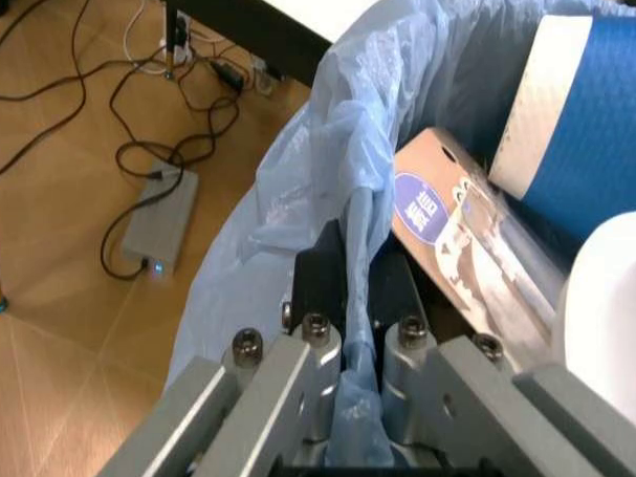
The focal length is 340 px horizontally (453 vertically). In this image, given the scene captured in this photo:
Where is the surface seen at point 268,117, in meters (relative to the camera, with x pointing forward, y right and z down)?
(1.329, -0.190, -0.350)

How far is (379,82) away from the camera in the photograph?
150 mm

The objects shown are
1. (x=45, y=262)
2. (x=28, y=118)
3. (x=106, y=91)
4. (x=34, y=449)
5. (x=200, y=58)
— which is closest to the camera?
(x=34, y=449)

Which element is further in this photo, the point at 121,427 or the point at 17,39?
the point at 17,39

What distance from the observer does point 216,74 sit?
1327 millimetres

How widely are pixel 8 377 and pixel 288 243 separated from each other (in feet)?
2.893

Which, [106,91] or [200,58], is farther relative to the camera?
[200,58]

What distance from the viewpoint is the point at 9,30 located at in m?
1.083

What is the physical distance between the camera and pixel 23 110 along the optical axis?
0.984m

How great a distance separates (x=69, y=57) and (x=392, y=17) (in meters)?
1.330

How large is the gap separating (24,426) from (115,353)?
185 millimetres

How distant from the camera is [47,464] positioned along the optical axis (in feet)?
2.239

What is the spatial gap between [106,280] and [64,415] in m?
0.250

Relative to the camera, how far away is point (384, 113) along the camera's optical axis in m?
0.145

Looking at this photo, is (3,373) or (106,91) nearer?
(3,373)

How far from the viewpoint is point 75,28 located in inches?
46.48

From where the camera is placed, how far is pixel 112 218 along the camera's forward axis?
0.941 meters

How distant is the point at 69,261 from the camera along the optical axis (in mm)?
855

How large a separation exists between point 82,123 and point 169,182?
314 millimetres

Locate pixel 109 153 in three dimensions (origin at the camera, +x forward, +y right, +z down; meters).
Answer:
(1.022, -0.626, -0.191)

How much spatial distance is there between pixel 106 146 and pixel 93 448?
64.7 centimetres

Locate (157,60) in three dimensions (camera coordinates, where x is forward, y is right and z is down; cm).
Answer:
(125.1, -58.8, -49.0)

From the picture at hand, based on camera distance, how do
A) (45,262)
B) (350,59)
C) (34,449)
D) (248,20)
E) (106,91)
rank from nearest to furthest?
(350,59) → (248,20) → (34,449) → (45,262) → (106,91)
